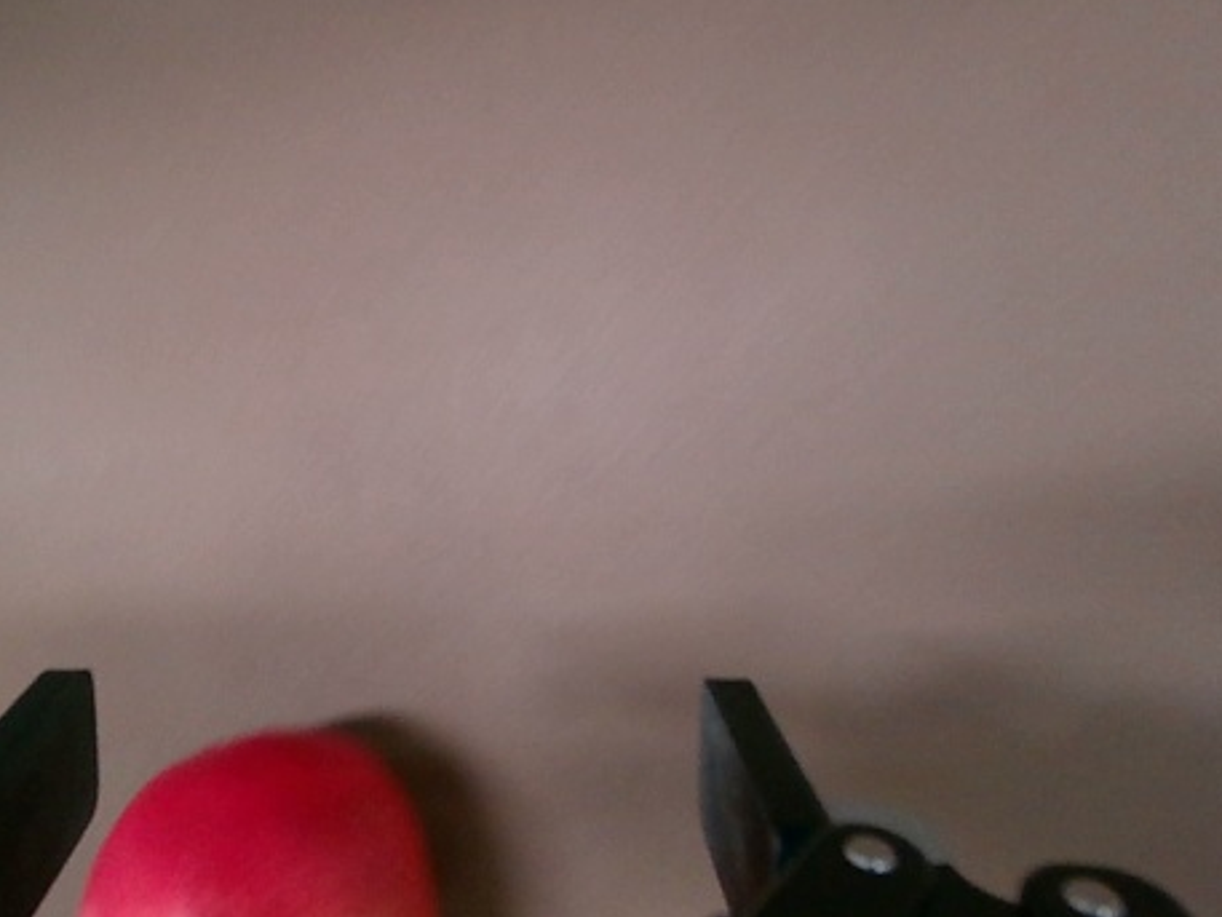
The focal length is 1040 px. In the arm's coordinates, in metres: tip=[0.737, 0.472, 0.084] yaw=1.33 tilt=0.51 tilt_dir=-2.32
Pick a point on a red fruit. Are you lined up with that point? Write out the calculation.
Red fruit: pixel (274, 848)
Where the gripper would land: (587, 622)
Offset right in the image ≈ -0.046 m
Offset up in the image ≈ -0.038 m
Image right, in the arm's axes = (cos(yaw), sin(yaw)) = (cos(1.33), sin(1.33)) = (0.238, 0.971)
Image up, in the arm's axes = (-sin(yaw), cos(yaw)) = (-0.971, 0.238)
Move = offset right · image right + offset up · image up = -0.046 · (0.238, 0.971) + (-0.038) · (-0.971, 0.238) = (0.026, -0.054) m
New position = tip + move = (0.737, 0.472) + (0.026, -0.054) = (0.763, 0.418) m
Distance to move = √(0.026² + (-0.054)²) = 0.060 m
Lined up (within 0.02 m)? 0.060 ≥ 0.02, so no
